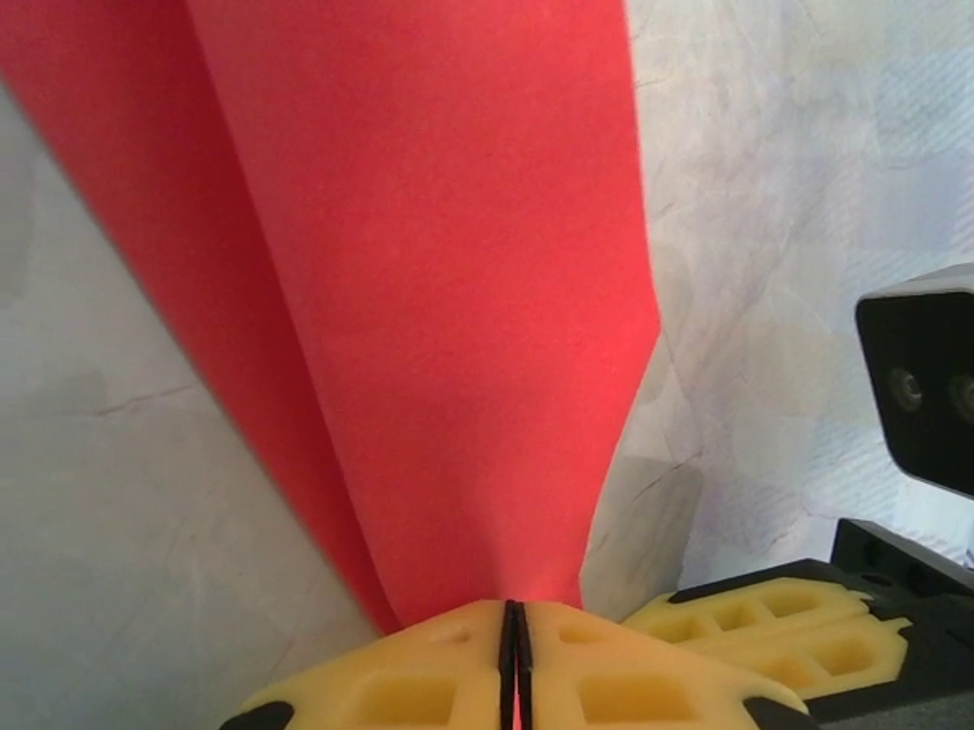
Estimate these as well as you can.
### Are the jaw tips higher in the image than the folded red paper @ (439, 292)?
no

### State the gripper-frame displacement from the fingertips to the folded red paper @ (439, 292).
0.4 inches to the left / 1.9 inches up / 0.5 inches forward

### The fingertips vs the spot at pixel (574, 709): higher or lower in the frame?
higher

